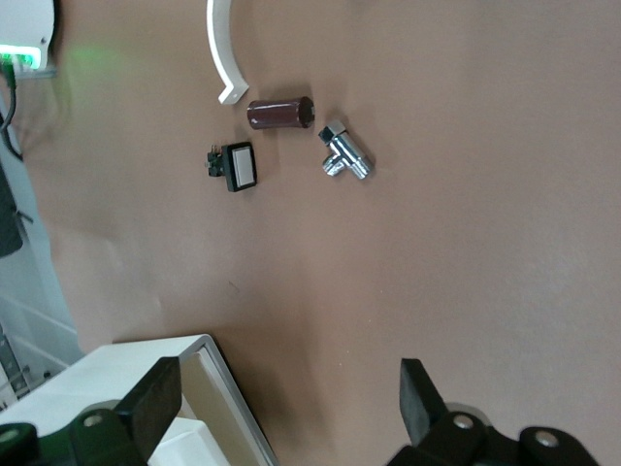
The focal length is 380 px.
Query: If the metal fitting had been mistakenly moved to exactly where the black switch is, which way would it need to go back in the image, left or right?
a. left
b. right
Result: b. right
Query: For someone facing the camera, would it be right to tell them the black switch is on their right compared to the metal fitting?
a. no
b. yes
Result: b. yes
